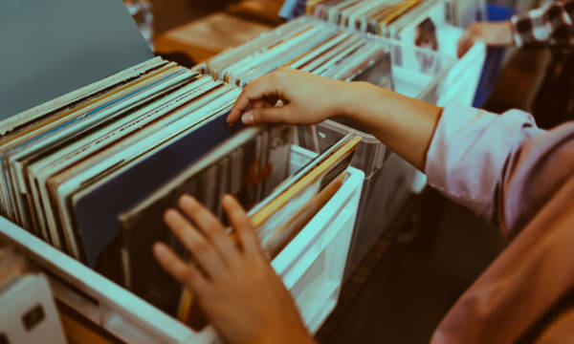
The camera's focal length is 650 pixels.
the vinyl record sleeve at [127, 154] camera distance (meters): 0.853
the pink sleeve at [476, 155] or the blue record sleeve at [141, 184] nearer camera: blue record sleeve
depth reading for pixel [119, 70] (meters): 1.056
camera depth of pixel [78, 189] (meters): 0.801
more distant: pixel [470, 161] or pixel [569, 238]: pixel [470, 161]
